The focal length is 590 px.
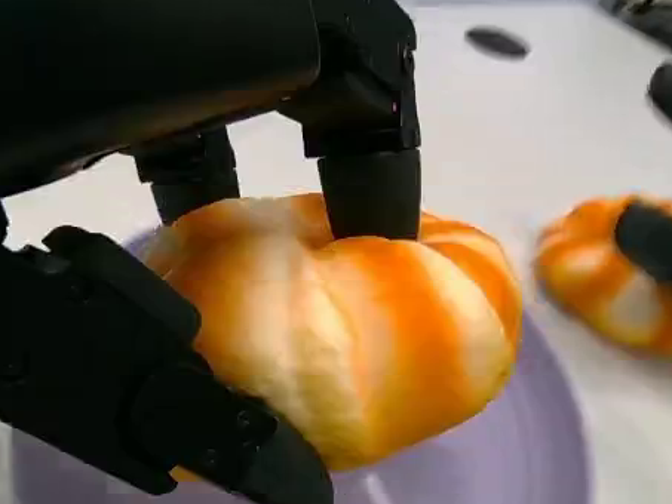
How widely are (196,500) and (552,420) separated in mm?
139

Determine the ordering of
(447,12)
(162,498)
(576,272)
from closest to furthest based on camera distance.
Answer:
(162,498)
(576,272)
(447,12)

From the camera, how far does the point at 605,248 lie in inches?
10.99

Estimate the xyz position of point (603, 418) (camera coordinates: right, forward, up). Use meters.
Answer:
(0.117, 0.259, -0.074)

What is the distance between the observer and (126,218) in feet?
0.958

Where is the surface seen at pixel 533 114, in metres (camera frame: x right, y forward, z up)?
(0.147, 0.435, 0.103)

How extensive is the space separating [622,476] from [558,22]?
0.473m

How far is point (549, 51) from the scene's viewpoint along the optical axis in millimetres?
521

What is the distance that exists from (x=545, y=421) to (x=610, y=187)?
8.30 inches

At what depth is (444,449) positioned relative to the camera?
0.229 metres

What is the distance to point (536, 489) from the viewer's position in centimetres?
21.7

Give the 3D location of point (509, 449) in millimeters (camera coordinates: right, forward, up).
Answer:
(68, 231, -78)

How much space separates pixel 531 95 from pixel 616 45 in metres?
0.178

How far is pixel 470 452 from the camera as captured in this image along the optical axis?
229 millimetres

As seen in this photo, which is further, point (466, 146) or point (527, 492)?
point (466, 146)

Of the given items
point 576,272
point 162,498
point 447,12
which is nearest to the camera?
point 162,498

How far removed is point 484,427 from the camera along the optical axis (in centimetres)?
23.7

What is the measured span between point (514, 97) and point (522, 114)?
0.079ft

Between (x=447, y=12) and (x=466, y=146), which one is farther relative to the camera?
(x=447, y=12)

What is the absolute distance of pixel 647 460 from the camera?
0.813 ft

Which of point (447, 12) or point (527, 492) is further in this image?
point (447, 12)

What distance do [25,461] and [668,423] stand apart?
0.861 ft

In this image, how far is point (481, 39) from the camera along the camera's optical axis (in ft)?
1.683
